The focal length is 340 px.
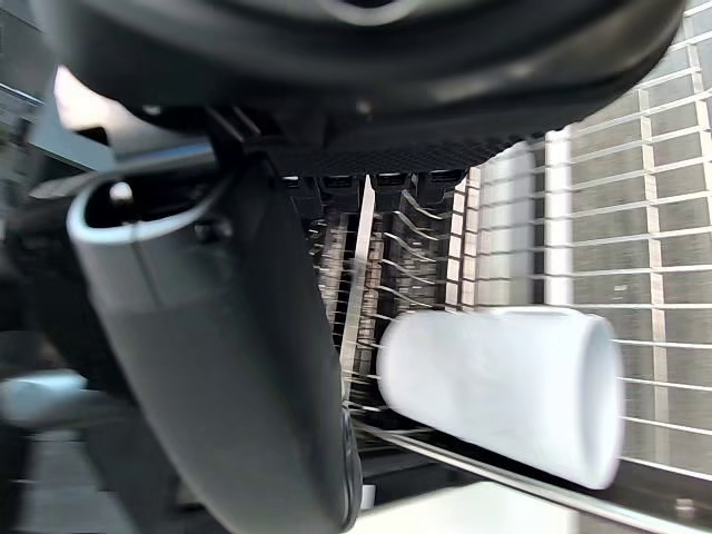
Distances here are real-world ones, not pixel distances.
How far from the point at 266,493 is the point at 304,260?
46 millimetres

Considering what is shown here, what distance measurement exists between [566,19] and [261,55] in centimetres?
3.7

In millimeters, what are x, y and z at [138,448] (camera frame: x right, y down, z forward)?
(-103, 80, 154)

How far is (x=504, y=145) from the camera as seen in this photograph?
71 mm

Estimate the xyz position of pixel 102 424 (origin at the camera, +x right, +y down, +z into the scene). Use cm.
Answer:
(-11.2, 6.5, 14.6)

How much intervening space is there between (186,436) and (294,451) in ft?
0.061

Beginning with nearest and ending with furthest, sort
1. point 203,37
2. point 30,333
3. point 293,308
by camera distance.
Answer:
1. point 203,37
2. point 293,308
3. point 30,333

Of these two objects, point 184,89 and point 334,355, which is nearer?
point 184,89

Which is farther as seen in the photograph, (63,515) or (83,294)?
(63,515)

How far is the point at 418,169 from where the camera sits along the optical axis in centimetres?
8.8

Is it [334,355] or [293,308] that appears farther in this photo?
[334,355]

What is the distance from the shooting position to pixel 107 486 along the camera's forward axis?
0.147m

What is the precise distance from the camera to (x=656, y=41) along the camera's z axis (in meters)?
0.044

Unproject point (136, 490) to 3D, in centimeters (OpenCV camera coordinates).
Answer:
(-10.3, 9.8, 15.2)

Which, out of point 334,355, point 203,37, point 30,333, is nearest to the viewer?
point 203,37

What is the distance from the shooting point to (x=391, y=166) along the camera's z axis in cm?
8.4

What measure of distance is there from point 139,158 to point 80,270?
0.225 ft

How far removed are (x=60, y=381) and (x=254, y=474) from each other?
11.9cm

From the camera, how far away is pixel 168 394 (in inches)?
2.00

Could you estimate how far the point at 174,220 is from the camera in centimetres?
4.2

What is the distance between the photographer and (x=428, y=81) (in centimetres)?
4.5

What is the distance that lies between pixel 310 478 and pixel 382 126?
68mm

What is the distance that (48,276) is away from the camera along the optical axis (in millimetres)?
99
